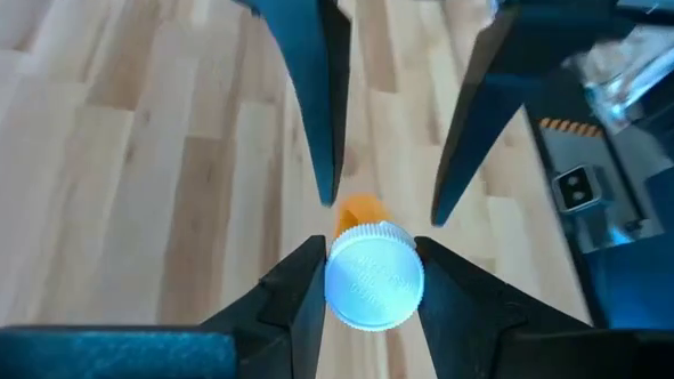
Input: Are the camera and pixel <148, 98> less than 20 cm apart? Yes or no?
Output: no
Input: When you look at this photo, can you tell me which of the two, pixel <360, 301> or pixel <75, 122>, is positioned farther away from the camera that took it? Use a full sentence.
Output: Of pixel <360, 301> and pixel <75, 122>, the more remote from the camera is pixel <75, 122>.
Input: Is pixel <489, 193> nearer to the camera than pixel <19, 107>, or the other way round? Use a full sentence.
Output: In the comparison between pixel <19, 107> and pixel <489, 193>, the closer to the camera is pixel <19, 107>.
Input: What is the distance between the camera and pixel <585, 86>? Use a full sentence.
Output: Seen from the camera, pixel <585, 86> lies at a depth of 211.5 cm.
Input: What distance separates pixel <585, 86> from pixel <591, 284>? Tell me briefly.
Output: Straight-line distance, pixel <585, 86> to pixel <591, 284>: 219.3 cm.
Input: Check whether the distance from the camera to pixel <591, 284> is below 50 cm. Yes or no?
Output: yes
